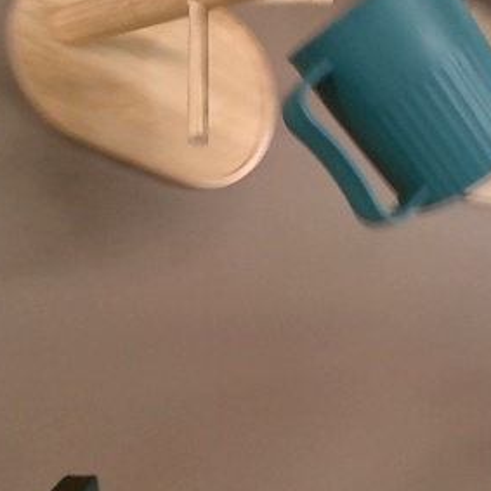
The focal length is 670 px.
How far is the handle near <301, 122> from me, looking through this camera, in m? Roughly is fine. I'd say 0.29 meters.
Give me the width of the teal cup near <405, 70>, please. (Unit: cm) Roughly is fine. Approximately 9 centimeters.
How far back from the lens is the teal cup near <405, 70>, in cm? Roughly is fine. Roughly 28 centimeters.
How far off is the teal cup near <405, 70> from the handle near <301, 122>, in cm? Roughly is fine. The distance is about 5 centimeters.
